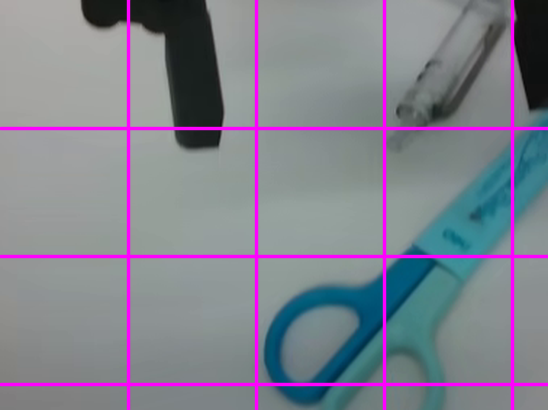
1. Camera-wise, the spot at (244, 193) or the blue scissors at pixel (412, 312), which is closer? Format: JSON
{"estimate": "blue scissors at pixel (412, 312)"}
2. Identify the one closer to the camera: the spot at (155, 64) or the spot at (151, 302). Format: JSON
{"estimate": "spot at (151, 302)"}
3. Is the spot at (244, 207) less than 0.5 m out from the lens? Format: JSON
{"estimate": true}
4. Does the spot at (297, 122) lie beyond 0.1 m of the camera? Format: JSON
{"estimate": true}
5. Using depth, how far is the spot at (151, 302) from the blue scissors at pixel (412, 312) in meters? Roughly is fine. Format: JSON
{"estimate_m": 0.08}
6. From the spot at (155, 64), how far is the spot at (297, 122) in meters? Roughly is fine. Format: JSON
{"estimate_m": 0.06}
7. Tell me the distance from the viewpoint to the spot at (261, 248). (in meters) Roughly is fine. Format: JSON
{"estimate_m": 0.26}
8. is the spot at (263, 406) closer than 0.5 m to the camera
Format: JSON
{"estimate": true}
